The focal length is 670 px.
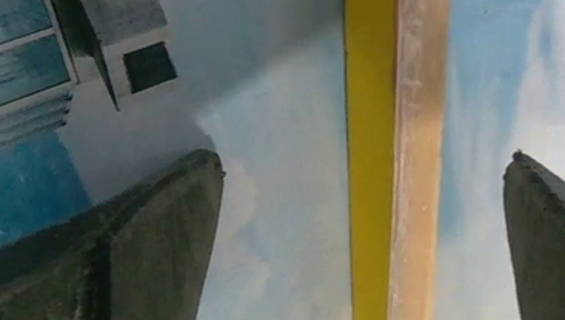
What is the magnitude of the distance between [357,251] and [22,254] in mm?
113

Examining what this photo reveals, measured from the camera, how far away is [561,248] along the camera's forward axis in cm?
9.5

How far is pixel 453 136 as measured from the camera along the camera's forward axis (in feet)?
0.627

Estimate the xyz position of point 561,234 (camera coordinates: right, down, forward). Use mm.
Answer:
(41, 11, 95)

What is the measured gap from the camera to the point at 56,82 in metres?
0.132

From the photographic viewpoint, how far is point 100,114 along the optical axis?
0.139 metres

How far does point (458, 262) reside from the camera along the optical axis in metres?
0.226

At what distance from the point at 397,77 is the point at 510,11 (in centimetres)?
5.5

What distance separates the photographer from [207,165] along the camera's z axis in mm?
142

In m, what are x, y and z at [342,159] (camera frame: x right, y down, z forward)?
(0.016, 0.000, 0.176)

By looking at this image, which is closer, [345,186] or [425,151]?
[425,151]

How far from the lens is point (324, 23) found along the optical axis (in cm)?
15.1

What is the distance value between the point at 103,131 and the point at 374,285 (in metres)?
0.090

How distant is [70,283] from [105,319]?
13 millimetres

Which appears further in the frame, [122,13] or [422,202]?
[422,202]

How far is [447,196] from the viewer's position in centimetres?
20.4

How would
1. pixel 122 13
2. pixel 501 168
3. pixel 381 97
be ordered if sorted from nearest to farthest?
pixel 122 13 → pixel 381 97 → pixel 501 168

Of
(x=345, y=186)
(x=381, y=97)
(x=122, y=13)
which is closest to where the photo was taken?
(x=122, y=13)

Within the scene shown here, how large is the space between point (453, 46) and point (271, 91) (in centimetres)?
5.4

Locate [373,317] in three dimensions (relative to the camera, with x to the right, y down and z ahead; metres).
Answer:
(0.027, 0.046, 0.200)

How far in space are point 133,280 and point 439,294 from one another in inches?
5.85

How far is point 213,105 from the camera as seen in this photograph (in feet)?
0.490
